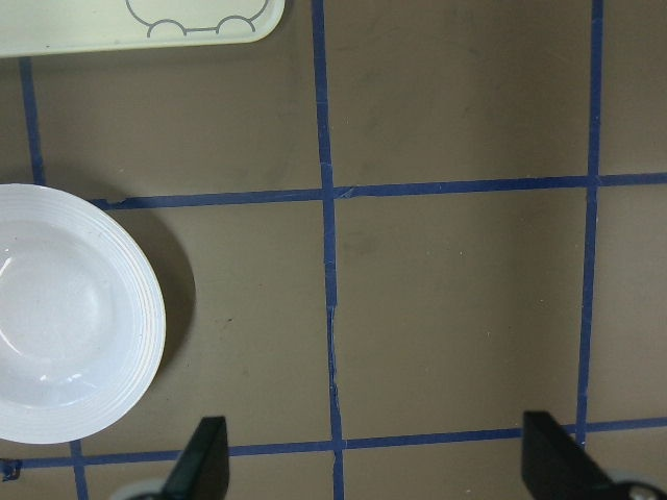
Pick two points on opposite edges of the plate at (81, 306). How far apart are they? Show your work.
Actual size ≈ 20.6 cm
Edge pixels: (82, 200), (82, 436)
Apparent size = 436 - 200 = 236 px
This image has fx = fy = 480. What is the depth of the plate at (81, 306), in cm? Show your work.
Depth = focal length * actual size / apparent size = 480 * 20.6 / 236 = 41.9 cm
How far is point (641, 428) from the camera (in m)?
0.474
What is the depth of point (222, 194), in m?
0.421
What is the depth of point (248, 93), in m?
0.408
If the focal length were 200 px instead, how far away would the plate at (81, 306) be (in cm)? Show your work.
Depth = focal length * actual size / apparent size = 200 * 20.6 / 236 = 17.5 cm
